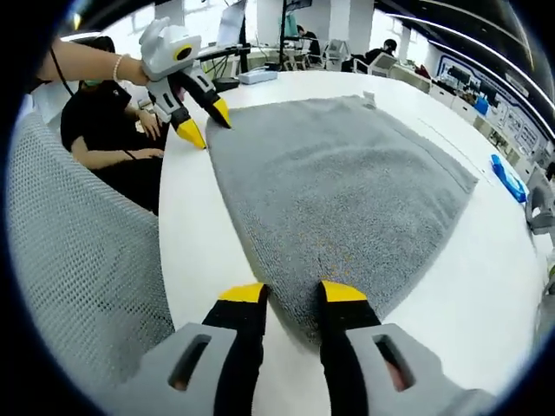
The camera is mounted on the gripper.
Estimate the camera's range to the surface at (302, 236). (Unit: centimetres) Tell me briefly.

I'd say 15.0 centimeters.

The surface at (388, 106) or the surface at (199, 256), farther from camera? Tell me briefly.

I'd go with the surface at (388, 106).

In the actual world, the surface at (322, 280) is how far from the surface at (199, 256) (centimetres)? Tell me briefly.

About 10.0 centimeters apart.

If you measured straight from the surface at (302, 236) to the surface at (278, 231) with a ruler, what would you get (centimetres)? Tell me briefly.

It comes to 2.0 centimeters.

